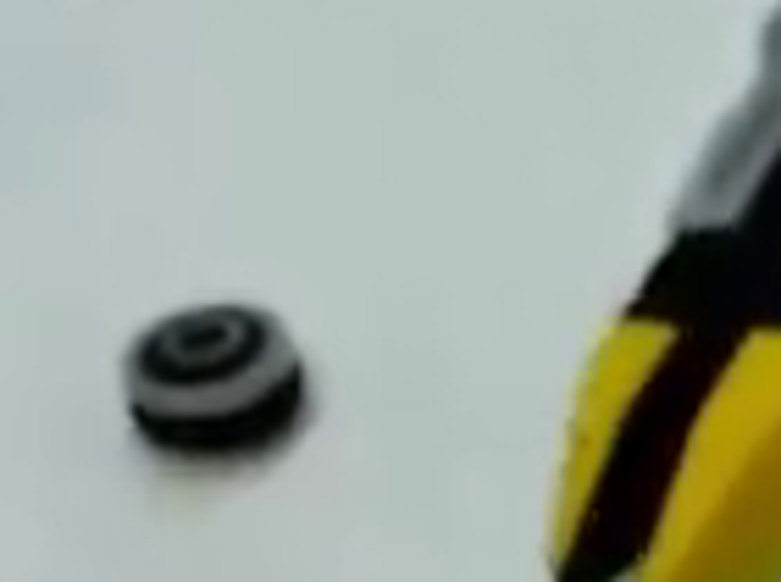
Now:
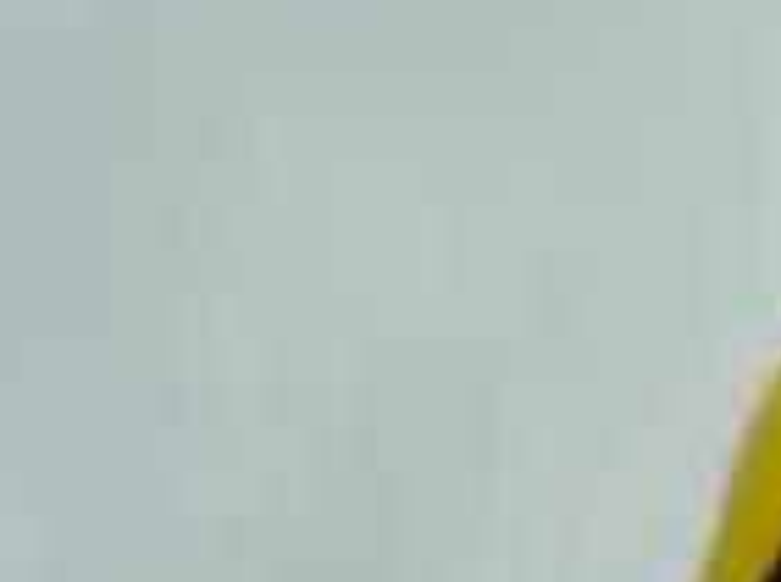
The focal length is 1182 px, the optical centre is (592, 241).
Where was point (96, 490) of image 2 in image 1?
[13, 271]
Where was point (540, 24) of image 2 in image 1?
[337, 43]
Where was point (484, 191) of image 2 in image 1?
[266, 133]
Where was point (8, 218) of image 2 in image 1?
out of view
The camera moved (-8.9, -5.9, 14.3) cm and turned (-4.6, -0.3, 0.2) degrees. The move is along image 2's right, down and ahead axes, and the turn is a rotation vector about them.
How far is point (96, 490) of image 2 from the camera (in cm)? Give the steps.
Match in image 1: (13, 271)
Lens distortion: too large to triangulate
Depth ≈ 18.7 cm
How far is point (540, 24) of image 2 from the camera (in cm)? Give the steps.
Match in image 1: (337, 43)
Lens distortion: small
With the camera's turn undone = (337, 43) rotated by (4.6, 0.3, -0.2) degrees = (338, -55)
Parallax in x = 338 - 540 = -202 px
Pixels from centre = 338 - 592 = -254 px
Depth = (focal length × move right - pixels from centre × move ahead) / parallax = (1182 × (-8.9) - (-254) × 14.3) / (-202) = (-10519.8 - (-3632.2)) / (-202) = -6887.6 / (-202) = 34.1 cm
